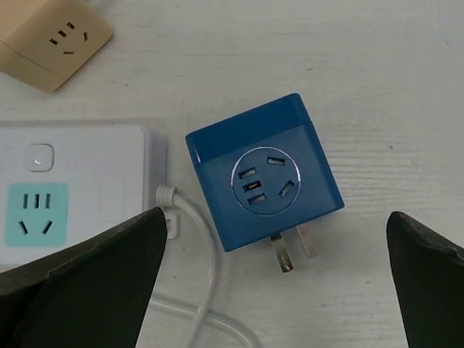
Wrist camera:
Query: If a push sent the power strip sliding away from the plug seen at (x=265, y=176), which direction would it head from the camera's viewpoint, right or left?
1. left
2. right
Result: 1. left
Query: If the plug were pushed sideways until it fit snugly against the power strip, which way would it travel in the photo, left or right?
1. right
2. left
Result: 2. left
